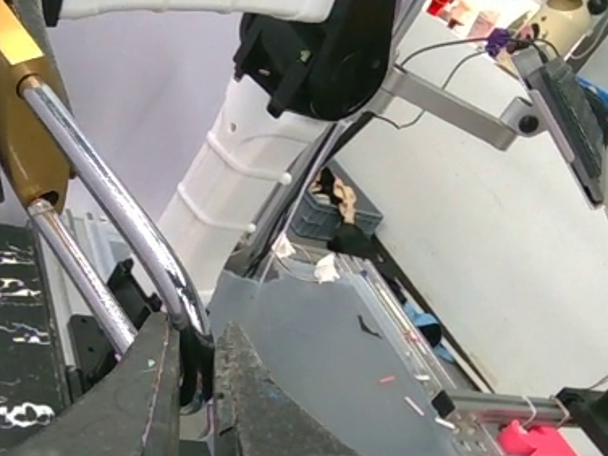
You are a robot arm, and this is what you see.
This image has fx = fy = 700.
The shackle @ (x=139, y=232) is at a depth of 5.4 in.
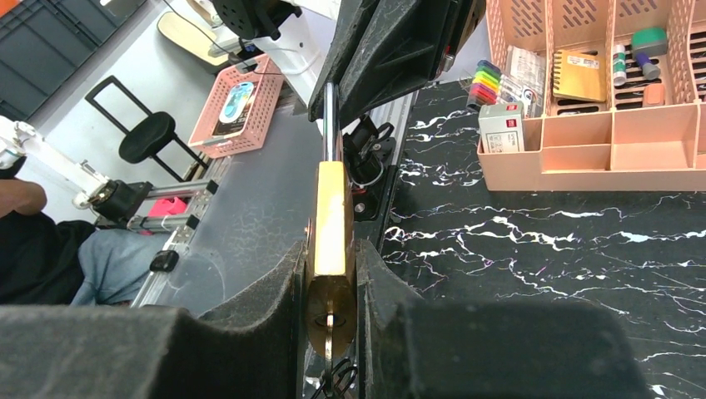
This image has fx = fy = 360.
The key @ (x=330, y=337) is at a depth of 3.9 in.
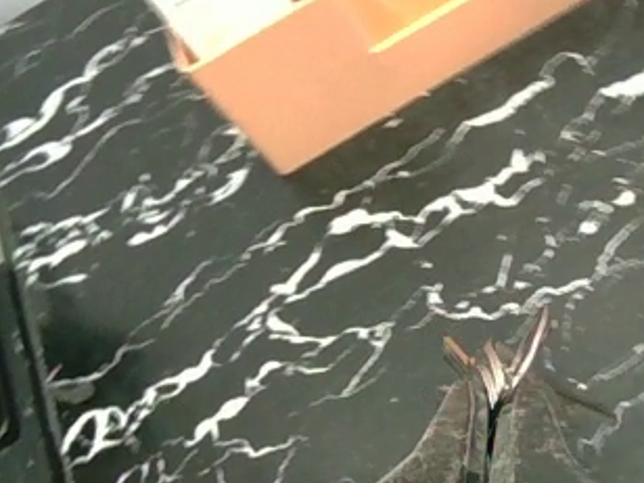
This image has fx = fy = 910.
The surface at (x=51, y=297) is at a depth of 22.3 in.
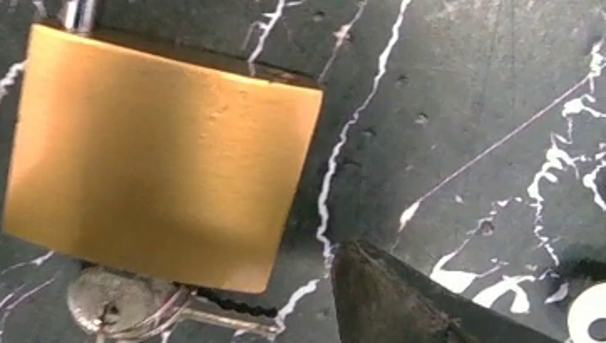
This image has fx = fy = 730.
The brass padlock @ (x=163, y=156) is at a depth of 5.4 in.
